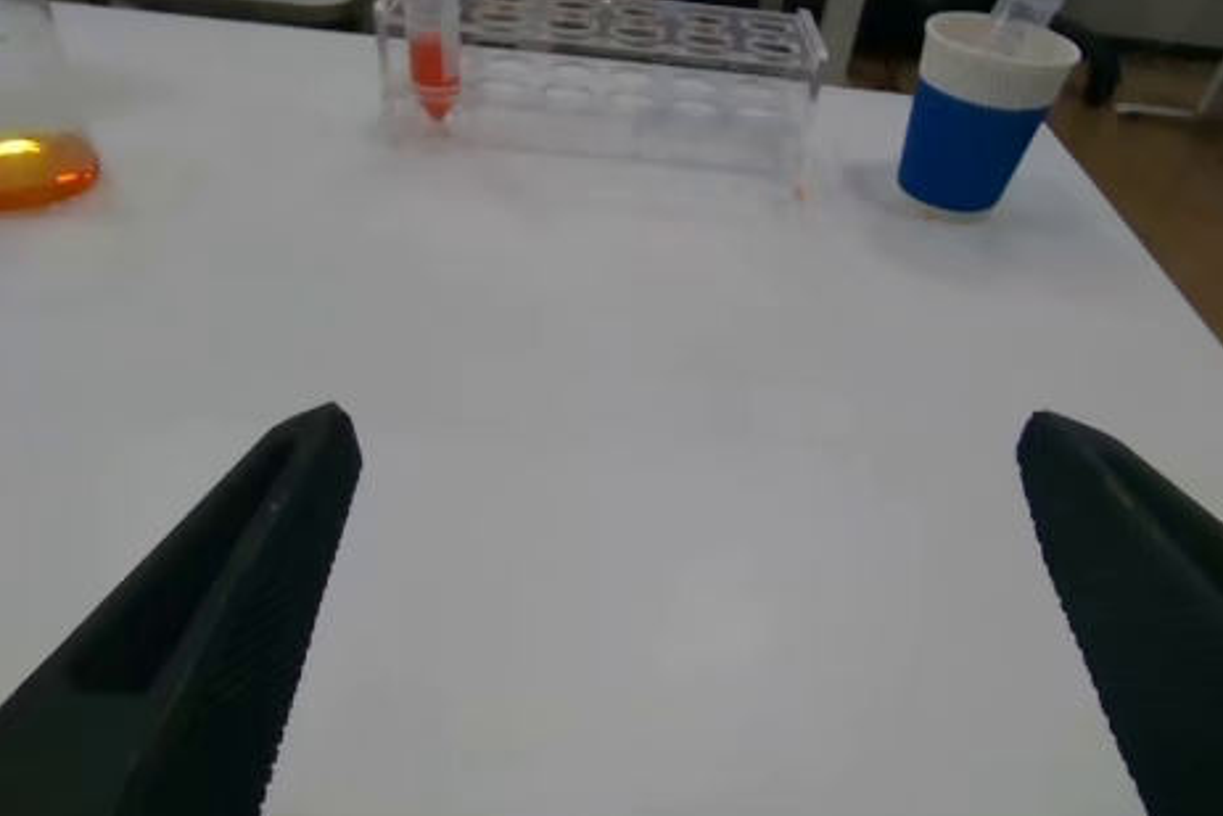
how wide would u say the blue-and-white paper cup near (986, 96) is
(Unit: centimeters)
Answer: ~6.4 cm.
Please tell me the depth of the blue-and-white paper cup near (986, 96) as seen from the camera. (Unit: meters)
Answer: ~0.431 m.
